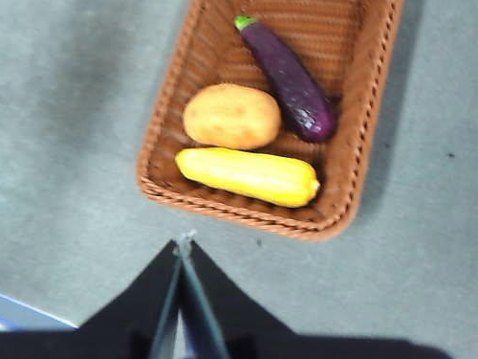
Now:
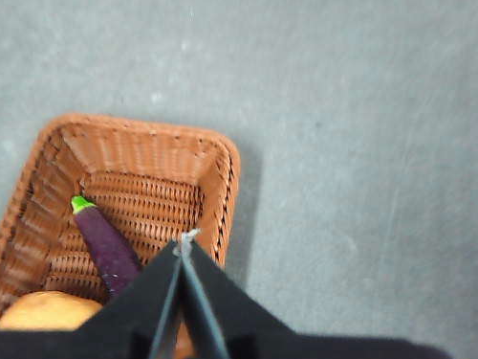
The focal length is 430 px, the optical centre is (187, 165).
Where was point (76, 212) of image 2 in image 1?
[240, 27]
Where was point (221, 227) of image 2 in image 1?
[388, 22]
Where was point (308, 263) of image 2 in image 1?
[475, 68]
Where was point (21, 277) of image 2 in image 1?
[197, 80]
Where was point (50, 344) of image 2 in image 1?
on the gripper
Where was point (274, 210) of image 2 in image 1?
[440, 21]
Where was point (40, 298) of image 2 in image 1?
[220, 86]
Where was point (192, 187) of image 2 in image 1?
[352, 3]
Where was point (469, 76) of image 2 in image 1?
out of view
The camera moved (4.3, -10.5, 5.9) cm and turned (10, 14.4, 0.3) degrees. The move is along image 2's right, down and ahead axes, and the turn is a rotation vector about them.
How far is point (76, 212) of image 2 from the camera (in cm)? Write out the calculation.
Same point in image 1: (240, 27)
Lens distortion: small
With the camera's turn undone = (240, 27) rotated by (-10, -14.4, -0.3) degrees = (131, 106)
Shift in y = 106 - 212 = -106 px
Pixels from centre = 106 - 165 = -59 px
Depth = (focal length × move down - pixels from centre × move ahead) / shift = (430 × (-10.5) - (-59) × 5.9) / (-106) = (-4515 - (-348.1)) / (-106) = -4166.9 / (-106) = 39.3 cm
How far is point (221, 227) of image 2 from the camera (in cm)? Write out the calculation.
Same point in image 1: (388, 22)
Lens distortion: small
With the camera's turn undone = (388, 22) rotated by (-10, -14.4, -0.3) degrees = (262, 109)
Shift in y = 109 - 227 = -118 px
Pixels from centre = 109 - 165 = -56 px
Depth = (focal length × move down - pixels from centre × move ahead) / shift = (430 × (-10.5) - (-56) × 5.9) / (-118) = (-4515 - (-330.4)) / (-118) = -4184.6 / (-118) = 35.5 cm
